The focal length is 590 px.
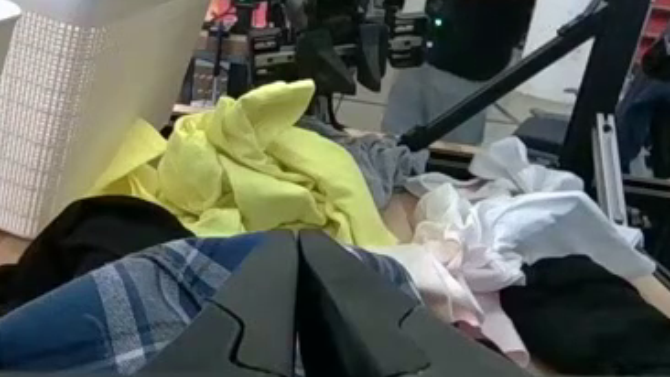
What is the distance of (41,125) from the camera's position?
40.3 centimetres

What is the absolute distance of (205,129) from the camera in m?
0.474

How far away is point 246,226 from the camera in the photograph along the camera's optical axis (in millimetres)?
467

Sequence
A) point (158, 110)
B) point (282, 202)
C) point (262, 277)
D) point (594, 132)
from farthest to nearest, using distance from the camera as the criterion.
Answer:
point (594, 132) → point (158, 110) → point (282, 202) → point (262, 277)

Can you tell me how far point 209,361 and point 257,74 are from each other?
549mm

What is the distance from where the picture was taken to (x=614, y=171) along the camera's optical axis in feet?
2.456

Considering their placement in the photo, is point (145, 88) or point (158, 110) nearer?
point (145, 88)

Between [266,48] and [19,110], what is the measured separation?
10.08 inches

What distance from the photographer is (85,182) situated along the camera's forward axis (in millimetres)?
492

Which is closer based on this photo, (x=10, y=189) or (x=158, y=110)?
(x=10, y=189)

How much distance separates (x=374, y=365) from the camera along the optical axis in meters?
0.066

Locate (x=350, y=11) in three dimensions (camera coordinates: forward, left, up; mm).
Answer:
(586, -14, 175)

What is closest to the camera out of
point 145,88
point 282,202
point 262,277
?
point 262,277

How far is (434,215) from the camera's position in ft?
1.875

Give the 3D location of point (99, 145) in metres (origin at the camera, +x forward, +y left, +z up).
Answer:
(0.487, 0.203, 0.037)

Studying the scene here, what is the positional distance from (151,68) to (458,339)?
1.723ft

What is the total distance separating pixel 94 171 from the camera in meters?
0.500

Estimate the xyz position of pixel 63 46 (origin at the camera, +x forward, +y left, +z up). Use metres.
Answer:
(0.373, 0.183, 0.095)

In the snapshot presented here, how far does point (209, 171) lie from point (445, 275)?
0.192 m

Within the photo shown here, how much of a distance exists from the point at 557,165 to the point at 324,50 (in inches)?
15.94

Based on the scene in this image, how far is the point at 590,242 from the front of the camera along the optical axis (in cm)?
56.2

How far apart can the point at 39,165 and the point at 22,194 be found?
1.29 inches

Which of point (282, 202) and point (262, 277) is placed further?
point (282, 202)
